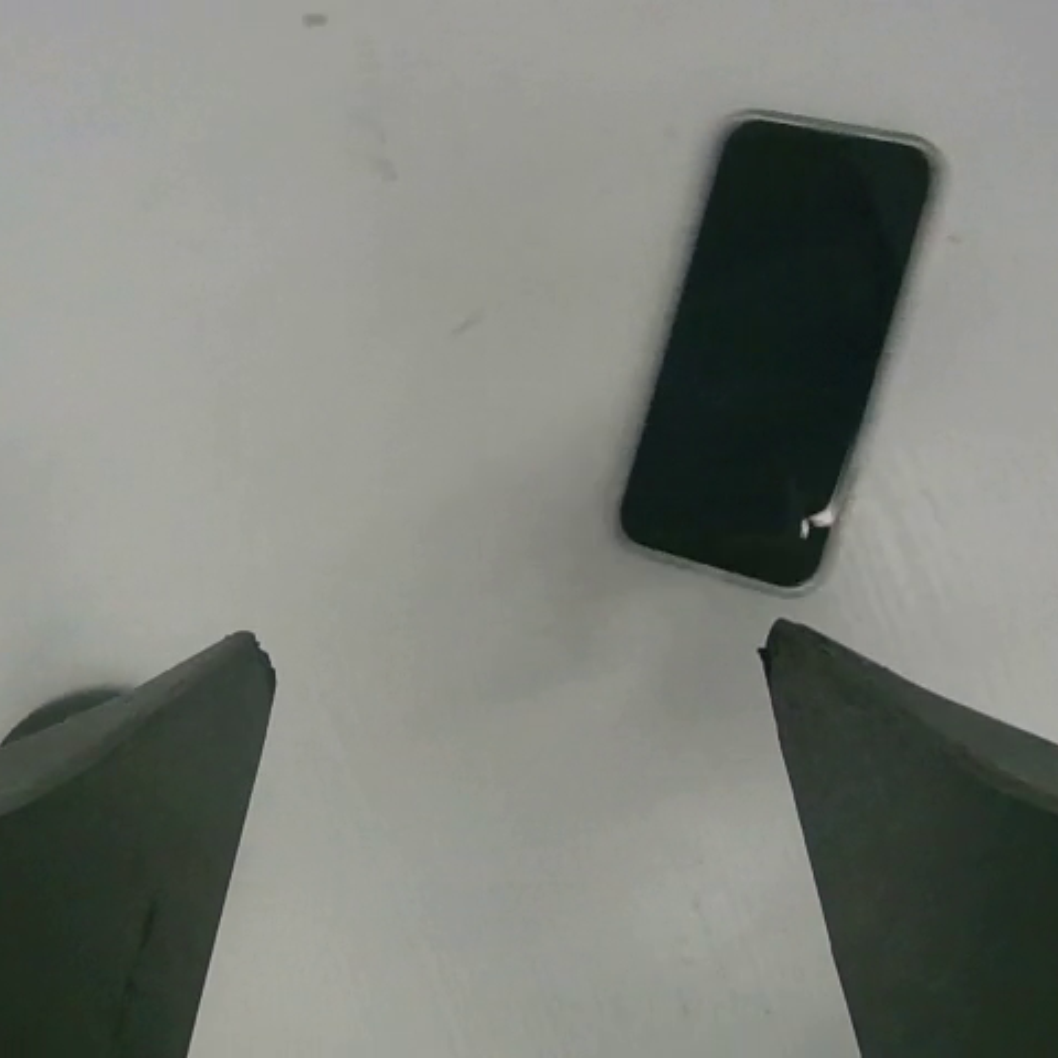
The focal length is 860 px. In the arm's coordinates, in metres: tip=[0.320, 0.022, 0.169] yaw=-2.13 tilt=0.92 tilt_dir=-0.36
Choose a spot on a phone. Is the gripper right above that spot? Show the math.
Phone: at (810, 230)
Going straight down, the gripper lands at: (631, 598)
Gap right in the picture ~ 0.058 m
Gap up in the picture ~ 0.118 m
Picture right, in the arm's axes = (cos(yaw), sin(yaw)) = (cos(-2.13), sin(-2.13)) = (-0.531, -0.848)
Picture up, in the arm's axes = (-sin(yaw), cos(yaw)) = (0.848, -0.531)
Move = gap right * picture right + gap up * picture up = 0.058 * (-0.531, -0.848) + 0.118 * (0.848, -0.531) = (0.069, -0.112) m
Goal = tip + move = (0.320, 0.022) + (0.069, -0.112) = (0.389, -0.090) m
Distance to move = sqrt(0.069**2 + (-0.112)**2) = 0.132 m
Lined up (within 0.02 m)? 0.132 >= 0.02, so no
